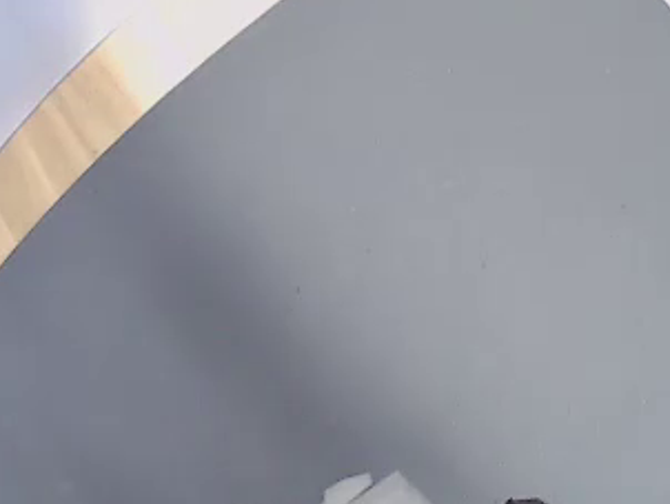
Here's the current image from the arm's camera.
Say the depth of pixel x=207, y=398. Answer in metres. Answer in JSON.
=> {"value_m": 0.178}
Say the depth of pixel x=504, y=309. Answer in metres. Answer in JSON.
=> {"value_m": 0.172}
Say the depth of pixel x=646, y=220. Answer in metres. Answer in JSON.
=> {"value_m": 0.169}
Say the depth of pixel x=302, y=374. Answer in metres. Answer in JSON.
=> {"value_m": 0.176}
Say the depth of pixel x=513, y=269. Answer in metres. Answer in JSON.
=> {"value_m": 0.172}
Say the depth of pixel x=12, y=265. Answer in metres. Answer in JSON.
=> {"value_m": 0.183}
